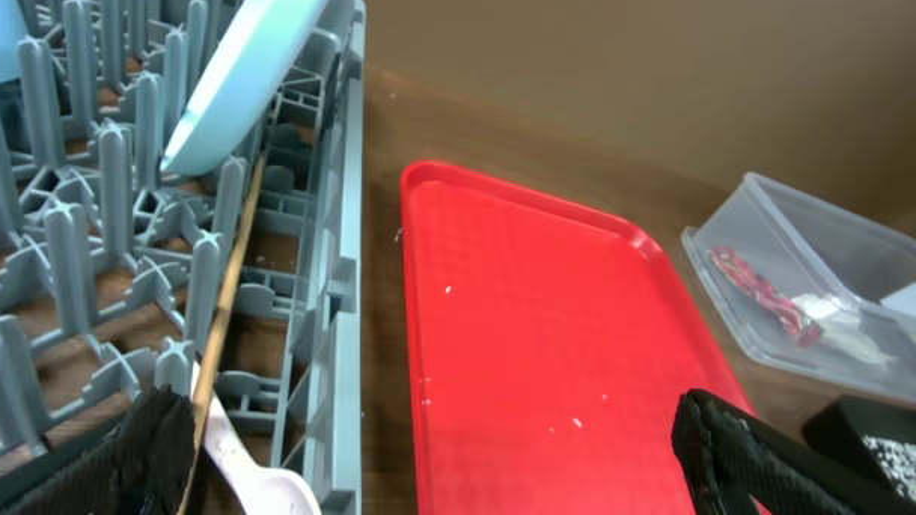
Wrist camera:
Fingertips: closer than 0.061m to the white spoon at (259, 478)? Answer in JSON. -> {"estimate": false}
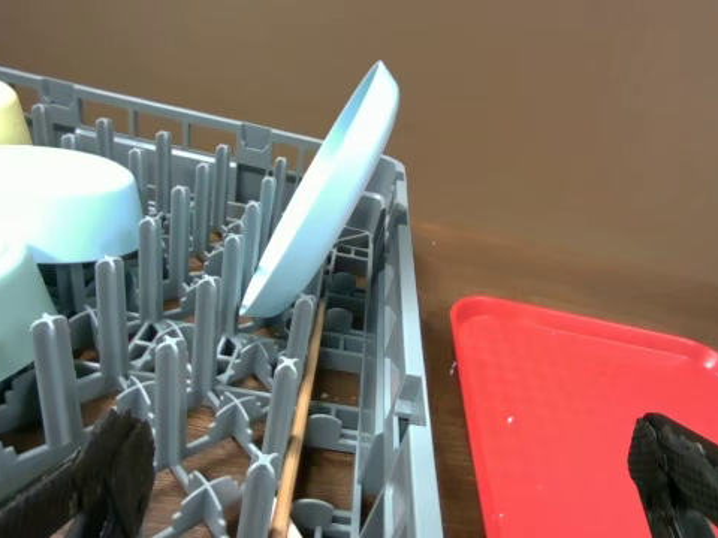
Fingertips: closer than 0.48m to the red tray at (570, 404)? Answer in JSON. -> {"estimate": true}
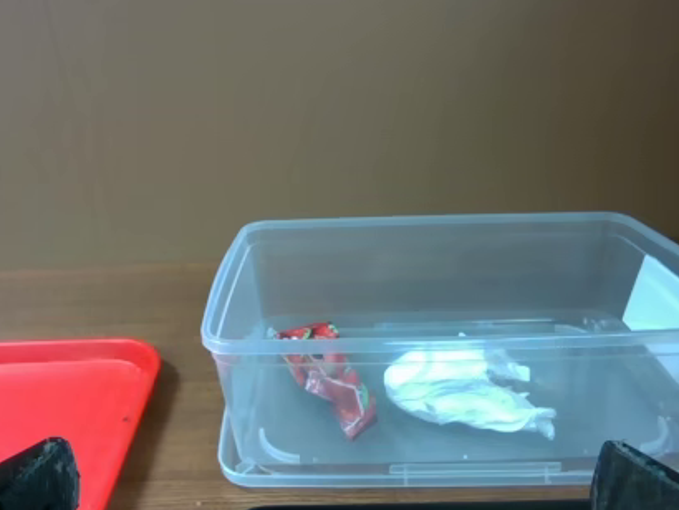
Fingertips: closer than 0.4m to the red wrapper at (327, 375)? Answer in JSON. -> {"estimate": true}
